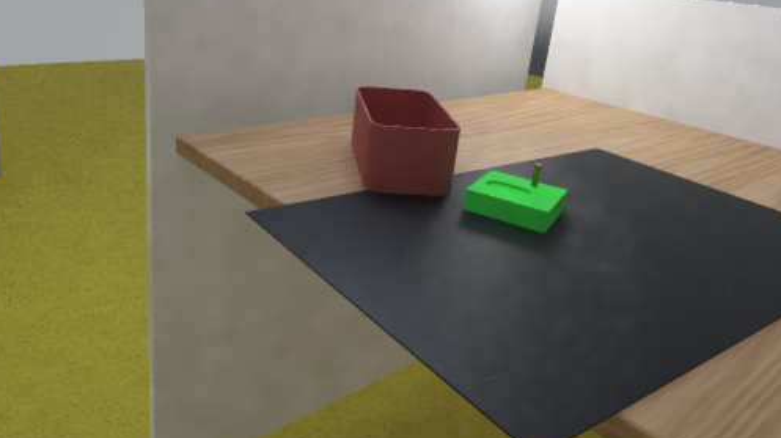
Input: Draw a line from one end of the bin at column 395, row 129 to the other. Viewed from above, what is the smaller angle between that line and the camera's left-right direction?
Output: About 82°.
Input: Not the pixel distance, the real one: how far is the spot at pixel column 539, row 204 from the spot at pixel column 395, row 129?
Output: About 7.6 in.
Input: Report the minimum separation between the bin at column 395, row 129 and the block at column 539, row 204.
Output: About 1.3 in.
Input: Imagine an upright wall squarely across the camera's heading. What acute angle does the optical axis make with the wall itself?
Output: About 66°.
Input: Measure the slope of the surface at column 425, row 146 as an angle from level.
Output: About 90°.
